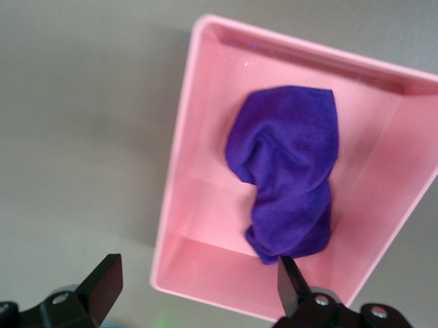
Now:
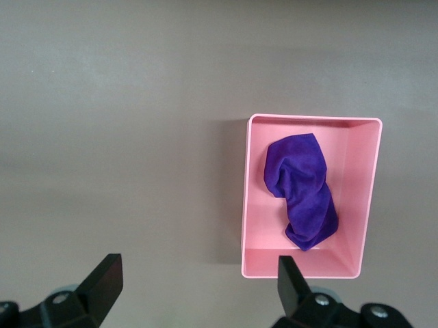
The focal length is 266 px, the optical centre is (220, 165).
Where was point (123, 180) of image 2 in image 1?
[12, 97]
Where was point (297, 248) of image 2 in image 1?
[258, 257]
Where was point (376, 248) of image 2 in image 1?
[373, 286]
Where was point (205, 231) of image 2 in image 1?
[130, 200]
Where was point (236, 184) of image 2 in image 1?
hidden
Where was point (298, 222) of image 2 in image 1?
[265, 228]
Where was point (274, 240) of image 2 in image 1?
[227, 237]
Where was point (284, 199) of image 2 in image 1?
[254, 187]
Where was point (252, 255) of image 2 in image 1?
[187, 252]
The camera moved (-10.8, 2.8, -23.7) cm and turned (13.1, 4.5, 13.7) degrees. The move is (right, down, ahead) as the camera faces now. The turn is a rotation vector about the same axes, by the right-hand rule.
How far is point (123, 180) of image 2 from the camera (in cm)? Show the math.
Match in image 1: (12, 97)
Lens distortion: small
Without the rotation = (12, 97) rotated by (-13.1, -4.5, -13.7) degrees = (-25, 212)
Shift in x = -25 - 123 = -148 px
Pixels from centre = -25 - 220 = -245 px
Depth = (focal length * move right - pixels from centre * move ahead) / shift = (266 * (-10.8) - (-245) * (-23.7)) / (-148) = (-2872.8 - 5806.5) / (-148) = -8679.3 / (-148) = 58.6 cm
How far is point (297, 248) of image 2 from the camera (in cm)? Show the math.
Match in image 1: (258, 257)
Lens distortion: small
Without the rotation = (258, 257) rotated by (-13.1, -4.5, -13.7) degrees = (270, 319)
Shift in y = 319 - 248 = 71 px
Pixels from centre = 319 - 165 = 154 px
Depth = (focal length * move down - pixels from centre * move ahead) / shift = (266 * 2.8 - 154 * (-23.7)) / 71 = (744.8 - (-3649.8)) / 71 = 4394.6 / 71 = 61.9 cm
